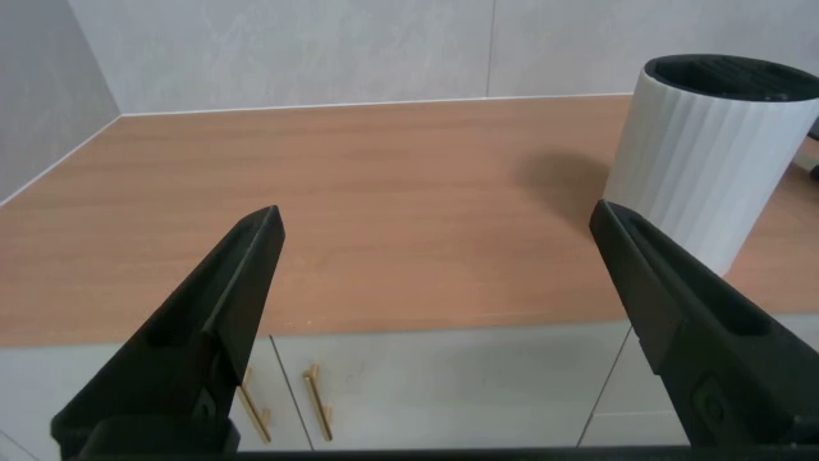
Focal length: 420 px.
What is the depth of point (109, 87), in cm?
84.3
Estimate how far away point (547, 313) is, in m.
0.430
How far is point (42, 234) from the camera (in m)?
0.553
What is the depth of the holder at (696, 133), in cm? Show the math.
Actual size ≈ 15.4 cm
Endpoints: (634, 97), (778, 181)
Apparent size = √((778 − 634)² + (181 − 97)²) = 167 px
Distance from the camera = focal length × actual size ÷ apparent size = 420 × 15.4 ÷ 167 = 38.7 cm
